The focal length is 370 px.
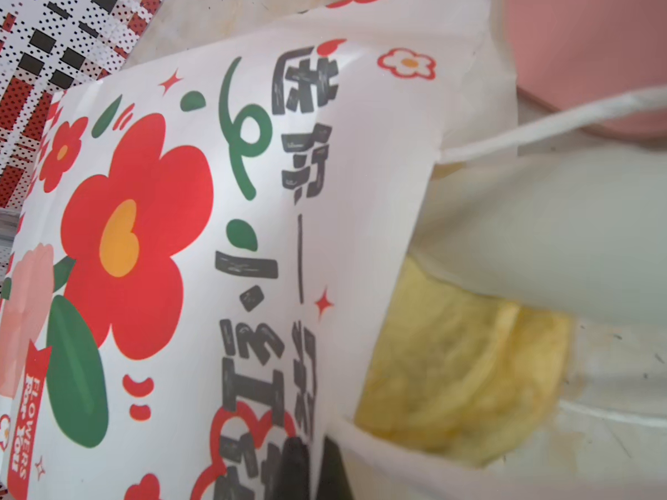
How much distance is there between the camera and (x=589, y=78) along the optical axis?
0.568 feet

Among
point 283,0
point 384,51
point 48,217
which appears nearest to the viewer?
point 384,51

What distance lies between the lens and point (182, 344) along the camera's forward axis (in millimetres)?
130

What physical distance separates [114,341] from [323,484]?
112 mm

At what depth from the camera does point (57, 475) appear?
146mm

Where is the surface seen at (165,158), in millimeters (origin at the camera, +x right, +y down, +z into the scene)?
(-71, -36, 153)

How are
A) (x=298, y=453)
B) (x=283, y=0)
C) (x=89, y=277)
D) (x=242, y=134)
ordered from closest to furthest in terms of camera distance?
(x=298, y=453) < (x=242, y=134) < (x=89, y=277) < (x=283, y=0)

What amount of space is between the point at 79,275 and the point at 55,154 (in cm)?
8.5

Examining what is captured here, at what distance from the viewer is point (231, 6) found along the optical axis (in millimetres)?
333

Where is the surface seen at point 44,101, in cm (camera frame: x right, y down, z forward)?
(-37.3, -17.9, 45.5)

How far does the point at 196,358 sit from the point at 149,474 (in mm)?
41

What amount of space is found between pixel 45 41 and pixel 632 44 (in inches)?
21.63

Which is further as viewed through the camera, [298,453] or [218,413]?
[218,413]

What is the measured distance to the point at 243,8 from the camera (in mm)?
324

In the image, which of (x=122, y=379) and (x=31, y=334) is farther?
(x=31, y=334)

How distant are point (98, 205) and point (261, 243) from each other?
0.323ft

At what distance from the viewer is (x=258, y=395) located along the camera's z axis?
0.371 ft

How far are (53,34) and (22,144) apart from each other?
0.15 meters

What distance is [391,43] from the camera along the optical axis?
119 mm

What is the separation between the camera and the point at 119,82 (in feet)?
0.63

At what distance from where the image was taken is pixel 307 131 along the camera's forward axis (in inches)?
4.79

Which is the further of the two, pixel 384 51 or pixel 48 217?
pixel 48 217

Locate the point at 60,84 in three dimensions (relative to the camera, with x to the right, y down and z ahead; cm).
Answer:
(-35.0, -19.9, 45.3)
